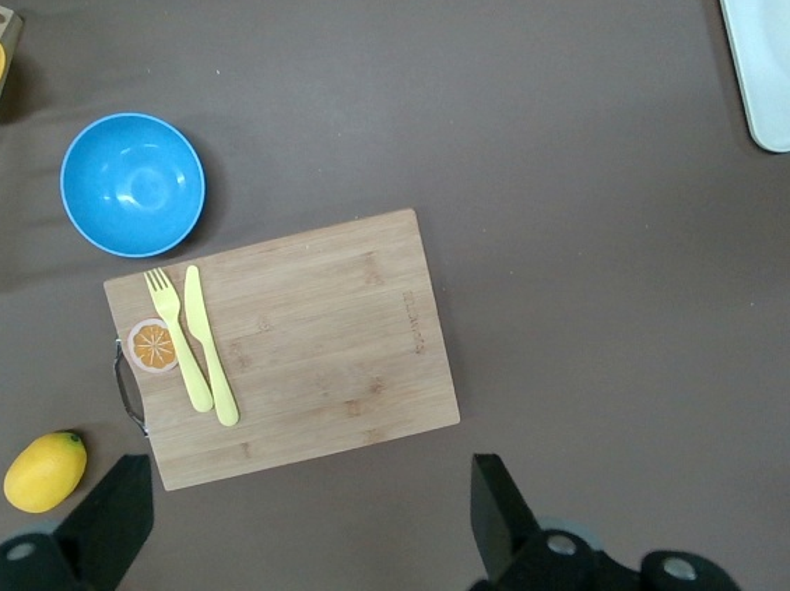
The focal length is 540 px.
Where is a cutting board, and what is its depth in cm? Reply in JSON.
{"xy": [325, 317], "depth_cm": 56.5}
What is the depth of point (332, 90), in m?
0.553
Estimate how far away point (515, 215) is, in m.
0.571
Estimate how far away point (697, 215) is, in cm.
57.7
